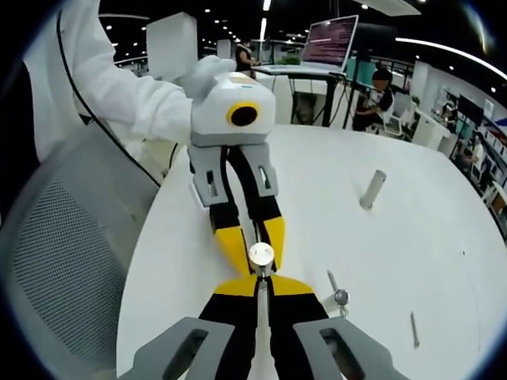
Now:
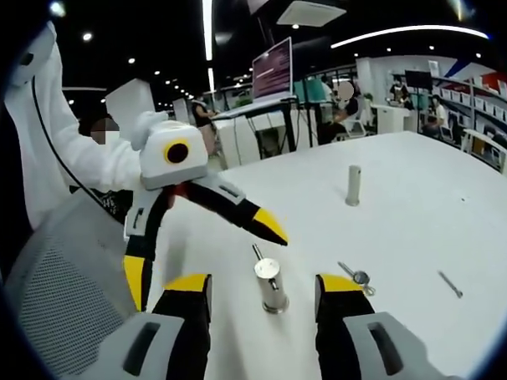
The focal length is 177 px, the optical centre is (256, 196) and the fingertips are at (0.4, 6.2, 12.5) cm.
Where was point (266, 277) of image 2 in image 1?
[257, 263]
